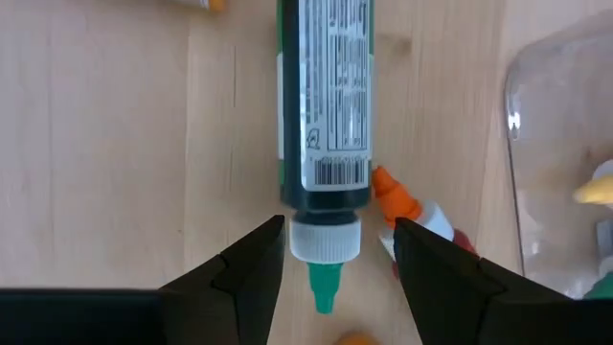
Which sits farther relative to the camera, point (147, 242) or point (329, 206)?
point (147, 242)

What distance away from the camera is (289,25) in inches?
3.74

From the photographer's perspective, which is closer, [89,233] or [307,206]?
[307,206]

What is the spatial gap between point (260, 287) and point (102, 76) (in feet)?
0.336

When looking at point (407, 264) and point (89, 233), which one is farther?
point (89, 233)

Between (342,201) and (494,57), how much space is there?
11.6 cm

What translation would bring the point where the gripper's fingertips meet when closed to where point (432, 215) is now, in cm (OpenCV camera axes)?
(3.9, -0.4, 1.3)

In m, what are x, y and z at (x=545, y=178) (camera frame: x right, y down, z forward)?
(0.128, 0.001, 0.167)

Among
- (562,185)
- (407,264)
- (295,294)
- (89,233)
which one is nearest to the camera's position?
(407,264)

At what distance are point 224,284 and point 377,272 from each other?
4.16 inches

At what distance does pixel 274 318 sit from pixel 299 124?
0.093 metres

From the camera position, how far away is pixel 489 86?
0.503ft

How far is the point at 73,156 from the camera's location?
0.117m

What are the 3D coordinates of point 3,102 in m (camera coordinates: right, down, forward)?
(-0.110, -0.027, 0.111)

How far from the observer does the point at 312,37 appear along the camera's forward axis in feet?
0.302

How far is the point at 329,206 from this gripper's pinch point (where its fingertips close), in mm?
13

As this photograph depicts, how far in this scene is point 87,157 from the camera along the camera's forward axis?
118mm

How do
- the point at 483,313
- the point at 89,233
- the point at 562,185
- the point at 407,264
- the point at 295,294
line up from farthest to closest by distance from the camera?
the point at 562,185 → the point at 295,294 → the point at 89,233 → the point at 407,264 → the point at 483,313

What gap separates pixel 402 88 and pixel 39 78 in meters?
0.146

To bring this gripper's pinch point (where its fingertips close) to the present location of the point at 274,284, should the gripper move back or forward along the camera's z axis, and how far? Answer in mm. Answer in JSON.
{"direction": "back", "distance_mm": 21}

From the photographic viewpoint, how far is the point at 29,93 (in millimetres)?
112

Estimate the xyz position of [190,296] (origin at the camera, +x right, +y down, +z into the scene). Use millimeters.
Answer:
(-16, 16, 41)

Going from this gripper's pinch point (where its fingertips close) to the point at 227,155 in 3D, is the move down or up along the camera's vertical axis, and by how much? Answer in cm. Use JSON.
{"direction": "up", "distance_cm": 2.8}

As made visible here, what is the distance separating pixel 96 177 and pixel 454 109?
0.525ft

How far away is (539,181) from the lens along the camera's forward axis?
0.166 m

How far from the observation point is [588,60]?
165 mm

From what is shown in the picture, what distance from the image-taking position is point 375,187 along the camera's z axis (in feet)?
0.413
